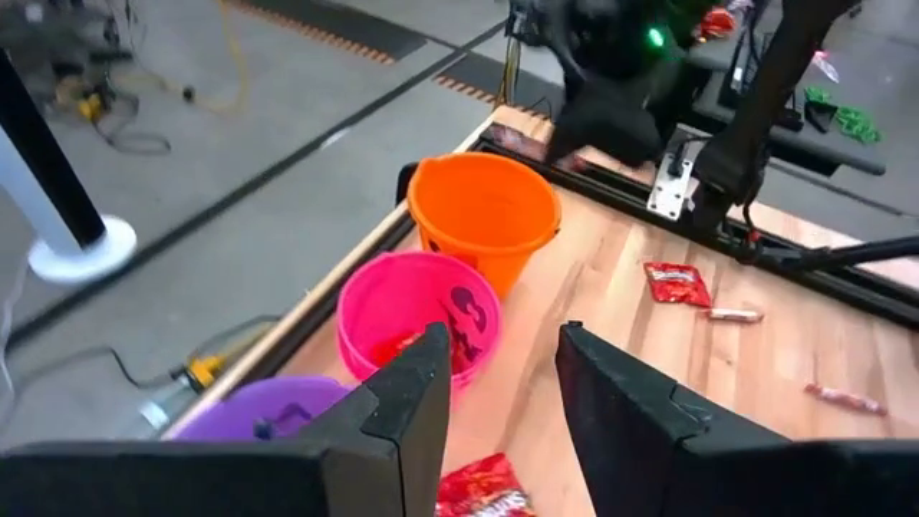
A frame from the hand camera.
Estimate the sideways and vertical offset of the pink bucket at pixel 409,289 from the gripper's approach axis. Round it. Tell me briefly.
Shift 0.07m to the left and 0.13m down.

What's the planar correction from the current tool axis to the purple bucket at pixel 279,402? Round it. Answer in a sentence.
To aim the arm at the purple bucket at pixel 279,402, jog it 0.15m to the left and 0.16m down.

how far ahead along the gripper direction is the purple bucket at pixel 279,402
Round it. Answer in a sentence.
In the pointing direction, the distance still to close between the jaws and the purple bucket at pixel 279,402 is 0.19m.

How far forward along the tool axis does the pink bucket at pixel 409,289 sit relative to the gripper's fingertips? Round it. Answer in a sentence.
Ignoring sideways offset, the pink bucket at pixel 409,289 is ahead of the fingertips along the gripper's pointing direction by 0.35m.

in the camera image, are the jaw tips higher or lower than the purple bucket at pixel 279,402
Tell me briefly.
In the camera image, the jaw tips appear higher than the purple bucket at pixel 279,402.

